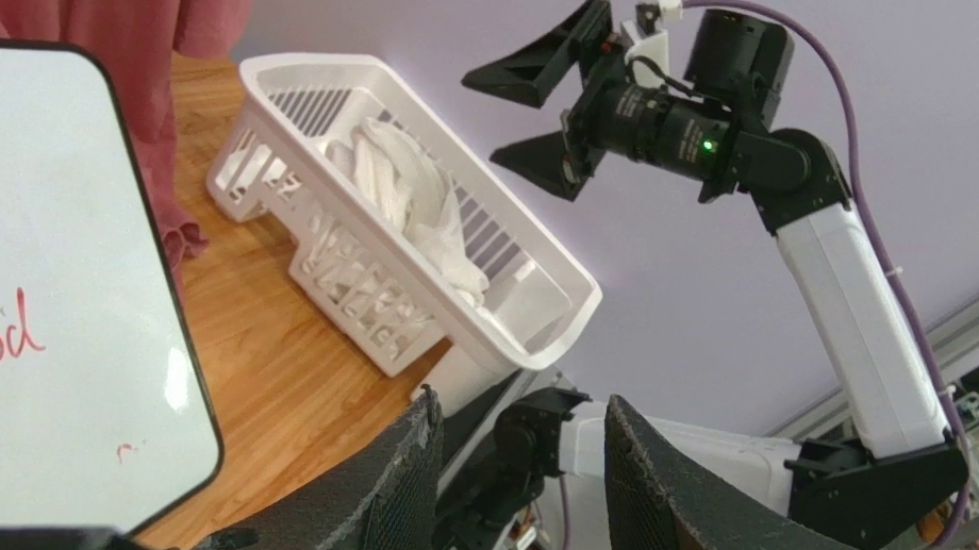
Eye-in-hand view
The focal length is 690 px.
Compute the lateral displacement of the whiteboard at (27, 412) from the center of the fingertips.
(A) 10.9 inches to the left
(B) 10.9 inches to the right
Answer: A
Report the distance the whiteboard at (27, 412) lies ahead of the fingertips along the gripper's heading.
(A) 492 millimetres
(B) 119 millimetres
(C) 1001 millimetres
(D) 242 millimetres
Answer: B
